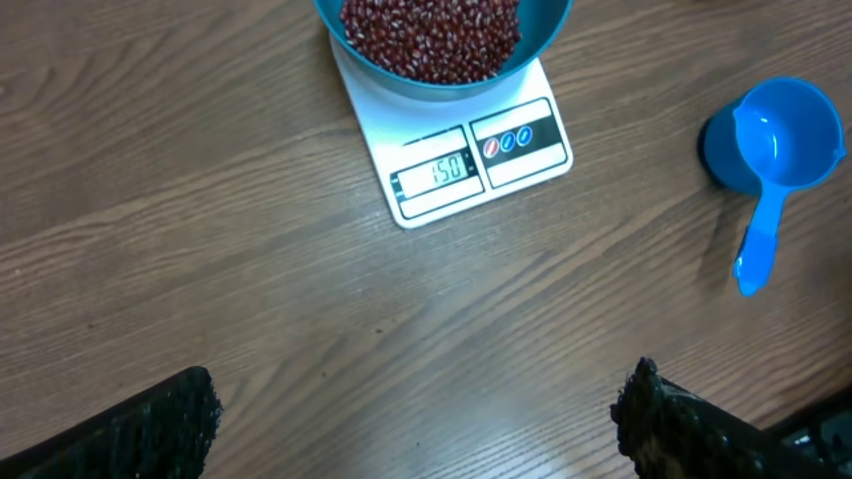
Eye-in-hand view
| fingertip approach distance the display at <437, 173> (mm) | 254 |
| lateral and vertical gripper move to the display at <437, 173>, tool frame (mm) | right by 8, down by 29 |
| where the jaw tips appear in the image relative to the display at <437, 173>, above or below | below |
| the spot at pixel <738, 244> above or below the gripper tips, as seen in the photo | above |
